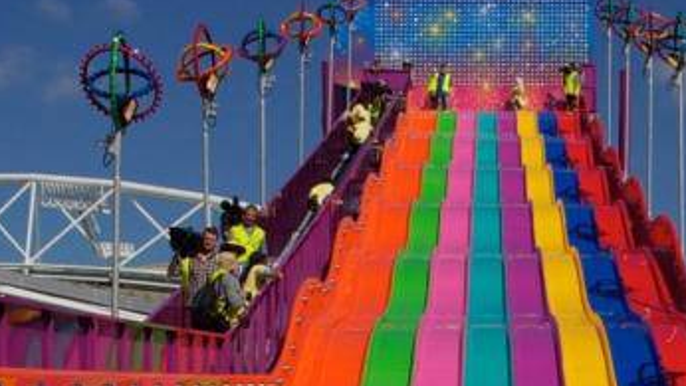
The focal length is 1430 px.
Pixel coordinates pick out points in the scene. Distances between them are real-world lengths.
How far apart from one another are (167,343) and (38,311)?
2.83 meters

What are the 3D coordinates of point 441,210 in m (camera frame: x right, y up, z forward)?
(1.50, -0.27, 21.81)

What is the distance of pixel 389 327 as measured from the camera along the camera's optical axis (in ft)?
53.5

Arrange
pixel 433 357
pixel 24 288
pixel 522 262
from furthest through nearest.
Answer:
pixel 24 288 > pixel 522 262 > pixel 433 357

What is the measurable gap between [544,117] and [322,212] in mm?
11855

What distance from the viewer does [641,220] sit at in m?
20.7

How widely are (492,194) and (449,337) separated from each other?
298 inches

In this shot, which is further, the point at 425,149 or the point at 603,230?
the point at 425,149

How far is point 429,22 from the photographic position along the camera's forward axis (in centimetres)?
3640

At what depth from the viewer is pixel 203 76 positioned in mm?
20492

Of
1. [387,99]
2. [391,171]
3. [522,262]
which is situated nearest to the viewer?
[522,262]

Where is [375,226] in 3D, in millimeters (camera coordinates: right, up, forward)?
(486, -499, 21234)

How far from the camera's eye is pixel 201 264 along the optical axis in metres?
13.8

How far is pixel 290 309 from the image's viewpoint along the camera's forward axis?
645 inches

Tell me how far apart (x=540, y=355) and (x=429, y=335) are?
1.30 metres

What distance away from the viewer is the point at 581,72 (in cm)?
3550

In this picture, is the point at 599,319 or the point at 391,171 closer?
the point at 599,319

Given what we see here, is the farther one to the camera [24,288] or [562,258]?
[24,288]

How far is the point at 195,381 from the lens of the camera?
433 inches

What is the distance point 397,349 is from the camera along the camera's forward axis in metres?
15.6

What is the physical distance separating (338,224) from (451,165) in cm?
562

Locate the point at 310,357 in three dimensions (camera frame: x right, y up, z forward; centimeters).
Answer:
(-35, -175, 1526)

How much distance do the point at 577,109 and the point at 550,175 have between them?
6.60m
